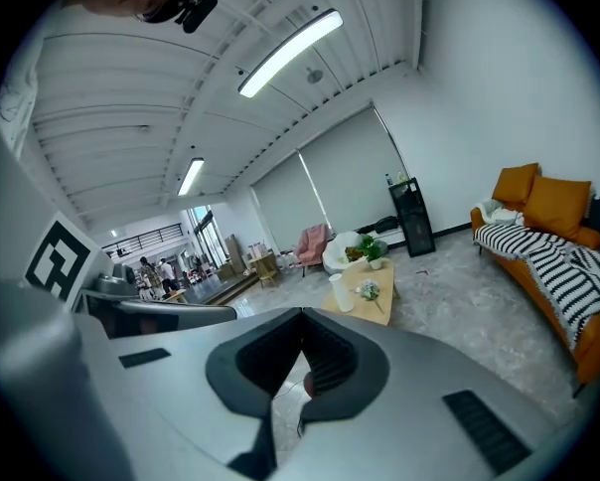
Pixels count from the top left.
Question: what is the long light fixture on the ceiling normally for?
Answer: Lighting the room

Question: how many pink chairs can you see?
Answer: There is one pink chair.

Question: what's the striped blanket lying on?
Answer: The striped blanket is on the orange sofa.

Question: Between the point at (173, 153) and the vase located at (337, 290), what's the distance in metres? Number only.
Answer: 2.83

